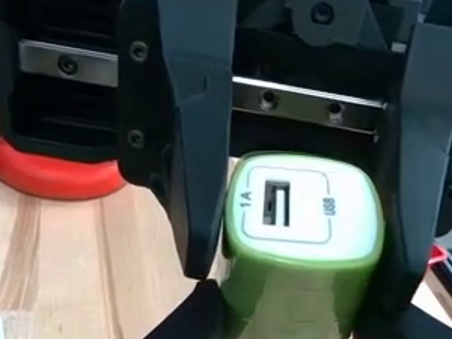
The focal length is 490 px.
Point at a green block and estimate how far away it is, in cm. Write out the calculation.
Position in the image: (300, 259)
Endpoints: (226, 256), (376, 262)
Apparent size = √((376 - 226)² + (262 - 256)²) = 150 px
Real size ≈ 2.6 cm
Distance from the camera = focal length · real size / apparent size = 490 · 2.6 / 150 = 8.5 cm
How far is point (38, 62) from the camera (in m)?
0.141
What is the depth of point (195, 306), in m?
0.091
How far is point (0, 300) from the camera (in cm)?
35.6
